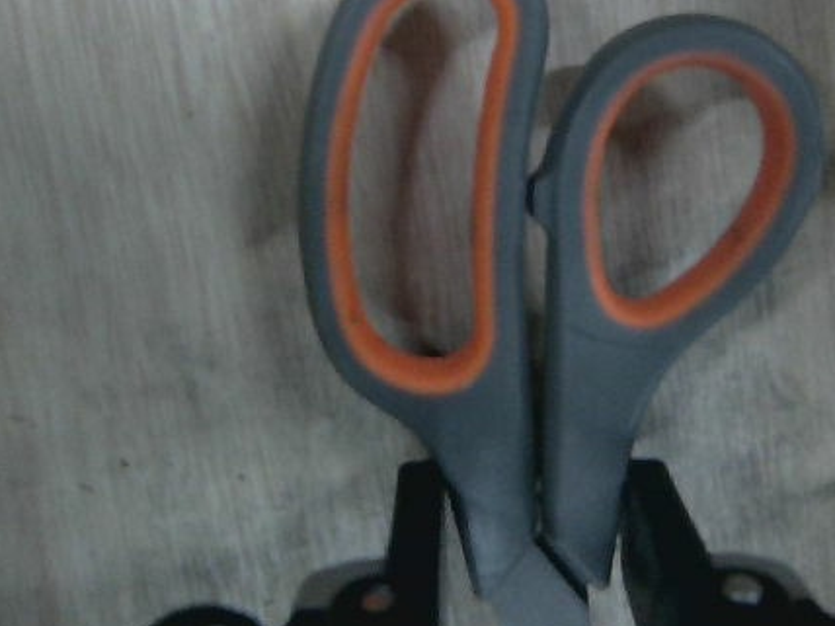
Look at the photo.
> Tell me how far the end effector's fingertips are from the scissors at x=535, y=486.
1.9 centimeters
